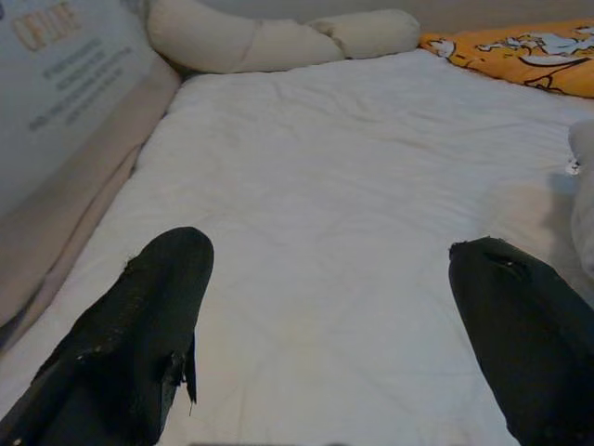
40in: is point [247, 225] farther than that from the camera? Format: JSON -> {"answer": false}
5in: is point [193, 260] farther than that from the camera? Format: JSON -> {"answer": false}
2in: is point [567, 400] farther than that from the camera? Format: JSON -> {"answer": true}
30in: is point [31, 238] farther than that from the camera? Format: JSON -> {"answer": false}
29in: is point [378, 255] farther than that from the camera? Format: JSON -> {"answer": false}
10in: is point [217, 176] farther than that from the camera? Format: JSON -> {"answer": true}
